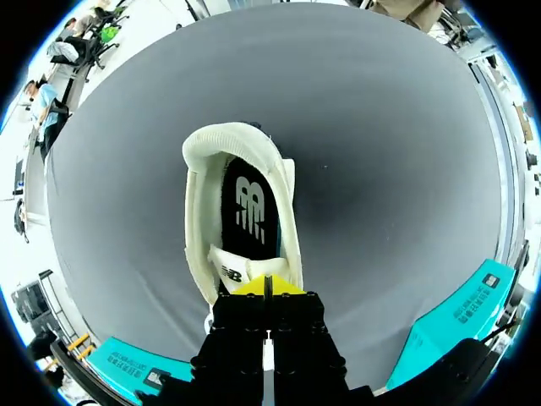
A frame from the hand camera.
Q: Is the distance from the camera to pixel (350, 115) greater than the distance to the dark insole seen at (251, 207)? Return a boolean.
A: true
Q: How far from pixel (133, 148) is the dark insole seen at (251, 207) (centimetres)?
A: Close to 21.1 centimetres.
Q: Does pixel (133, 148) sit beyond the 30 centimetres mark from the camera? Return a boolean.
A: false
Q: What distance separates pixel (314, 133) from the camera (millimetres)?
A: Approximately 188 millimetres.
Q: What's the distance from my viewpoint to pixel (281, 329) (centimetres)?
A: 6.3 centimetres from the camera.
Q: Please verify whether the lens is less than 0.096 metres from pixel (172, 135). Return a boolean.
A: false
